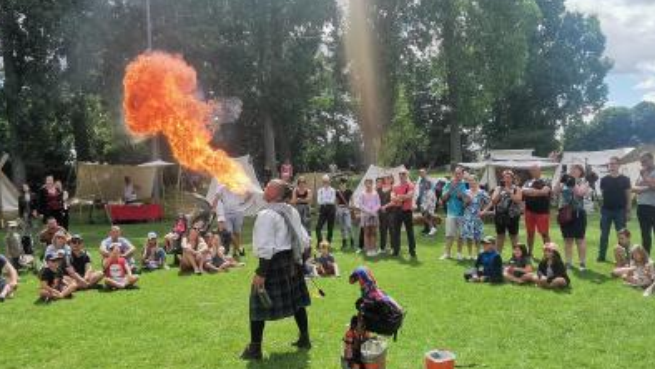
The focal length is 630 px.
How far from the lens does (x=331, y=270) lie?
12.8 meters

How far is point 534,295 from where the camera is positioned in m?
10.1

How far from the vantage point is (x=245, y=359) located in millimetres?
7034

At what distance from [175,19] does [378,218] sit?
18.6 meters

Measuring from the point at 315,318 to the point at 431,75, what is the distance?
28.9m

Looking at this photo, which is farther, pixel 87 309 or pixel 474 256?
pixel 474 256

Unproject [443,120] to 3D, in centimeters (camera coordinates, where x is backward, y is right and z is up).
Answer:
(-6471, 1178, 649)

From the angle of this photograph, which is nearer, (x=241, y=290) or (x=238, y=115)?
(x=241, y=290)

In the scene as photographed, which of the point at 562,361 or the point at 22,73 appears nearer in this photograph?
the point at 562,361

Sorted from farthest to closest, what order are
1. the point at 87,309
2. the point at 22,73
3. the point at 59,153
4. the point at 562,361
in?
the point at 59,153, the point at 22,73, the point at 87,309, the point at 562,361

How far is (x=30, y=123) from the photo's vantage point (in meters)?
28.9

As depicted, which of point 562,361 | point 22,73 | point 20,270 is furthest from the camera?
point 22,73

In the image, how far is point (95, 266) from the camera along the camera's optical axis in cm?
1467

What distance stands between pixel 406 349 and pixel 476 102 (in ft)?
98.6

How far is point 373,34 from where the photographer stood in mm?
33189

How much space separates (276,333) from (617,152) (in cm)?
3106

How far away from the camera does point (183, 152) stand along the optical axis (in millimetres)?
9580

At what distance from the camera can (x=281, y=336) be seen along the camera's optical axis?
26.0 feet

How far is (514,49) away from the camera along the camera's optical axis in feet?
115

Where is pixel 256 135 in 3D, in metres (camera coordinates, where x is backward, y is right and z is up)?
(-36.91, -4.13, 2.84)

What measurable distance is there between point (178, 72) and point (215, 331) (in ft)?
13.4

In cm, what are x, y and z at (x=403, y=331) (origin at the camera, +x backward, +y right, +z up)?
(-810, 98, -191)

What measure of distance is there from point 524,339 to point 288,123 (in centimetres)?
2658
